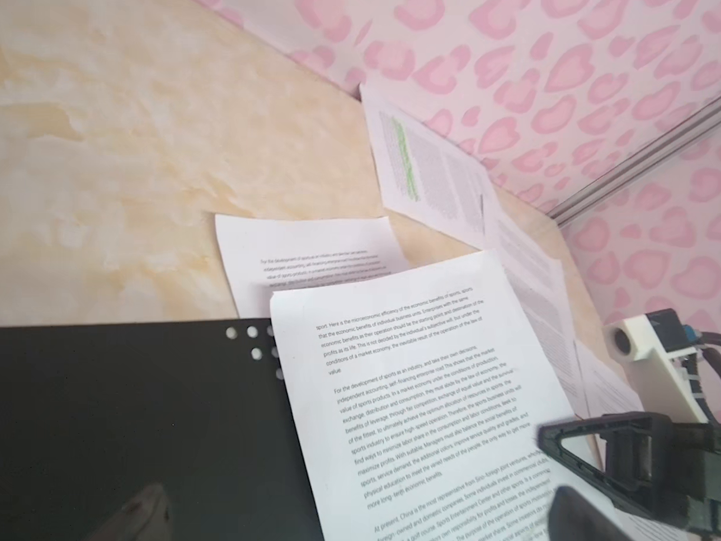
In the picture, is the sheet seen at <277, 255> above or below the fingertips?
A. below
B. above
B
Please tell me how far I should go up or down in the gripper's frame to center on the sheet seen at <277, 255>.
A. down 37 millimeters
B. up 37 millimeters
A
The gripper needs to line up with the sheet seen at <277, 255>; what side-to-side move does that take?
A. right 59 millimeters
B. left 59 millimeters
B
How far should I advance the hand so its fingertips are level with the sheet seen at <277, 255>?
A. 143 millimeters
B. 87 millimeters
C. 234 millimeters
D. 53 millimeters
C
